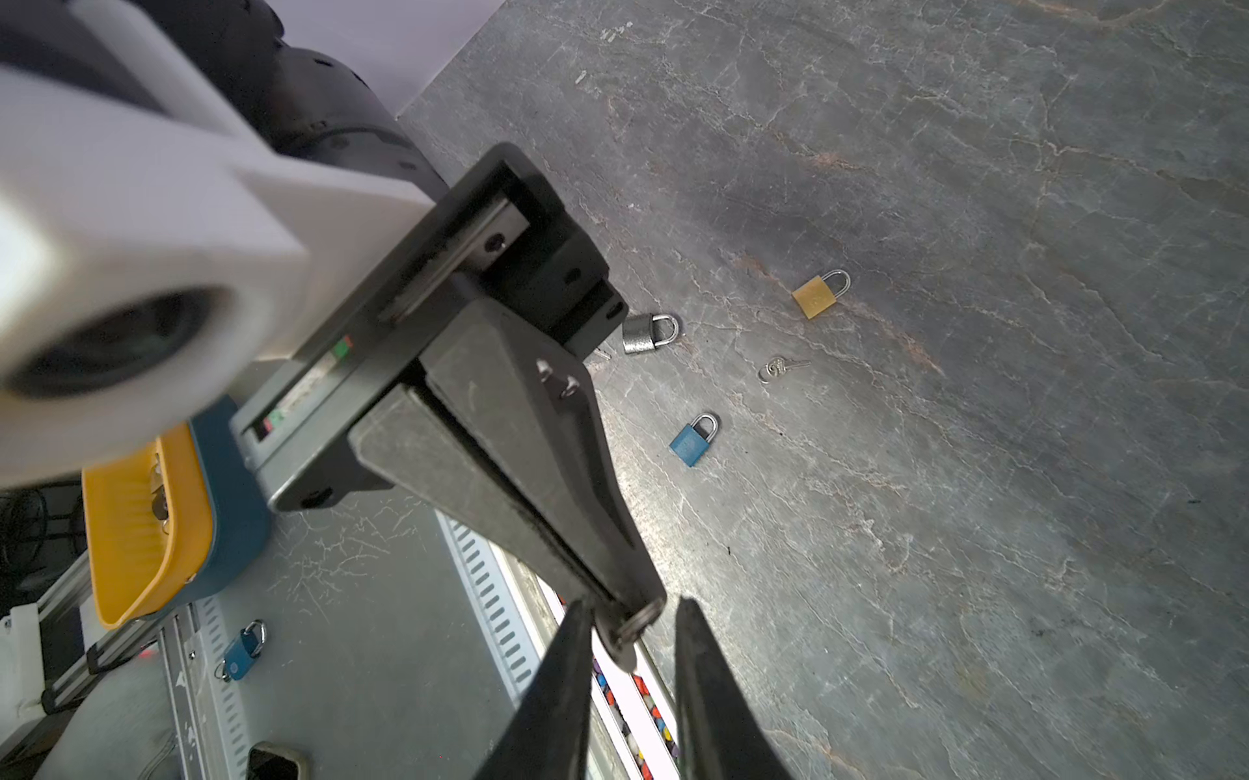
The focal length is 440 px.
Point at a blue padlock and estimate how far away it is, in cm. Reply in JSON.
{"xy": [691, 442], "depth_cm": 36.0}
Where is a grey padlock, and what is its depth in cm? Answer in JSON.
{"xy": [639, 329], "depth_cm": 38.7}
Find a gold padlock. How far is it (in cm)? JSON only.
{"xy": [813, 296], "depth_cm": 34.4}
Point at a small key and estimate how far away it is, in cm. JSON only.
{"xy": [778, 364], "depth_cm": 35.3}
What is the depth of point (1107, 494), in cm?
27.5
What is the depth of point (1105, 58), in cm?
30.9
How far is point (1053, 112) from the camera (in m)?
0.316
